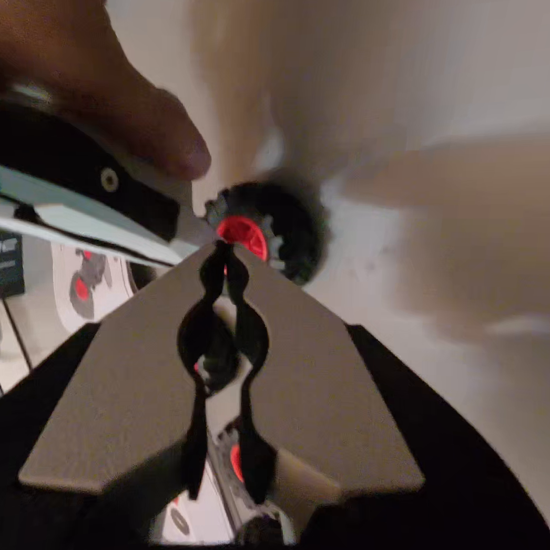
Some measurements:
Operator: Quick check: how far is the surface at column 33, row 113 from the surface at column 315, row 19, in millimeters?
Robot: I'd say 120 mm.
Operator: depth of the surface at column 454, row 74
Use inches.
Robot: It's 5.7 in away.
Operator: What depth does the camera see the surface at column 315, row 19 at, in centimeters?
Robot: 16.7 cm.
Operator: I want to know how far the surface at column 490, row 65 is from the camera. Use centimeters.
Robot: About 14.0 cm.
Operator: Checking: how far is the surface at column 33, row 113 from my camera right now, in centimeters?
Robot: The surface at column 33, row 113 sits about 8.7 cm away.
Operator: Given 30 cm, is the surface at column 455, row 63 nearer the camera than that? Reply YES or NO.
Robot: YES
